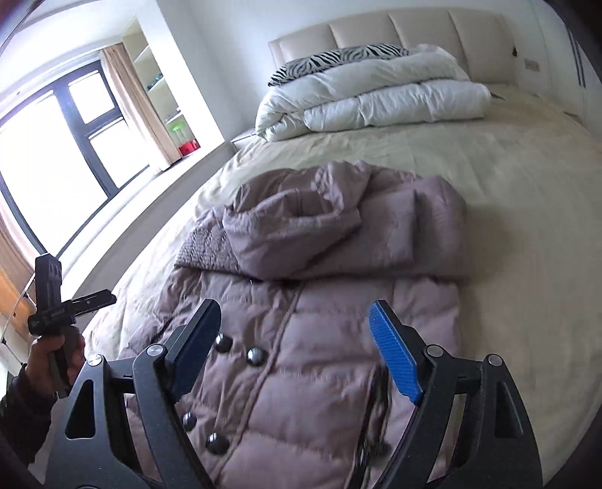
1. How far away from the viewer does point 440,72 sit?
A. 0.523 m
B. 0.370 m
A. 0.523 m
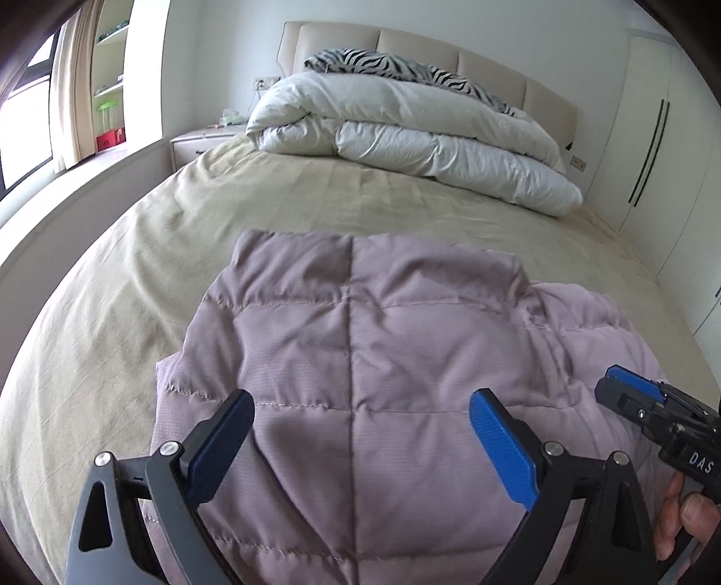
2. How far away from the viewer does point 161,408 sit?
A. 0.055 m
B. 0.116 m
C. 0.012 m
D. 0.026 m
B. 0.116 m
